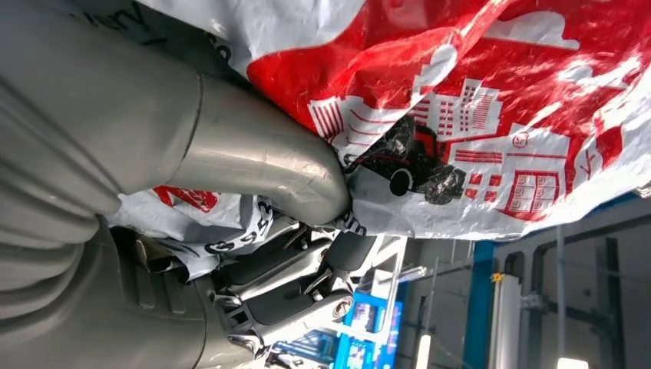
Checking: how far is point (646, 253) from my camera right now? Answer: I'd estimate 120.4 cm.
